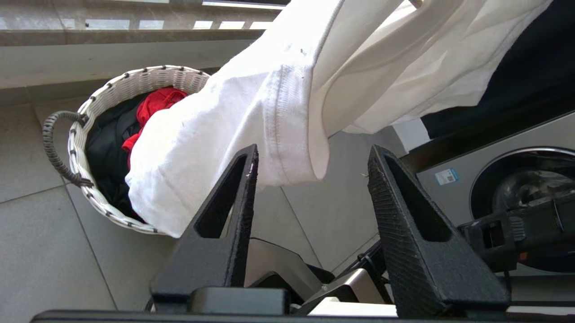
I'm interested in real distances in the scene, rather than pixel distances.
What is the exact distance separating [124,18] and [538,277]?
1833 mm

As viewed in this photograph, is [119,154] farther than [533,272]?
No

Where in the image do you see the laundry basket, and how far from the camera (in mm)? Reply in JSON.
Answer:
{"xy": [134, 85], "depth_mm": 639}

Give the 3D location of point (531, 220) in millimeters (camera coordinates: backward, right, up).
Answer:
(-451, 380, -86)

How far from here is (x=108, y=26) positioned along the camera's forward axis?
0.70 meters

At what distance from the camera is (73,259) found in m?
0.72

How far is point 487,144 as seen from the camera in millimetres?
1287

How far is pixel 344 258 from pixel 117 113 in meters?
0.95

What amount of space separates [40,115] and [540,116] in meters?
1.71

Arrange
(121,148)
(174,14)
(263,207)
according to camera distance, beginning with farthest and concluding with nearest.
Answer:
(263,207), (174,14), (121,148)

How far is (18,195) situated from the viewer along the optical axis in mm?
719

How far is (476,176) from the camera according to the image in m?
1.35

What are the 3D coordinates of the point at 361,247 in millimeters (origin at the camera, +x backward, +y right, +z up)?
(-1249, 315, -355)

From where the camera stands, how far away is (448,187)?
146.8cm

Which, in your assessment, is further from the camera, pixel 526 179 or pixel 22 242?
pixel 526 179

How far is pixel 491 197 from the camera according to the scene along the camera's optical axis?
4.397 feet

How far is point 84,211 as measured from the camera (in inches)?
30.52

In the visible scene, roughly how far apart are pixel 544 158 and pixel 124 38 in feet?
4.99
